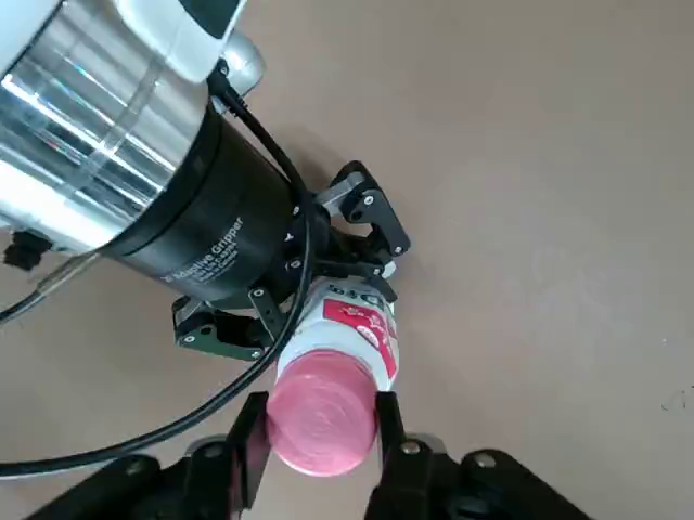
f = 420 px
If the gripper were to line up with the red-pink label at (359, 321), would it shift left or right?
For the red-pink label at (359, 321), it's right.
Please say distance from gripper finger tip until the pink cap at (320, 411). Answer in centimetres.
I estimate 1.6 centimetres.
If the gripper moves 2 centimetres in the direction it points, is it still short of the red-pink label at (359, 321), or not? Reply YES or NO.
YES
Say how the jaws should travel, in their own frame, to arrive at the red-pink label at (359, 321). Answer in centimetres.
The gripper should go 1.3 centimetres to the right, 2.3 centimetres up and 3.8 centimetres forward.
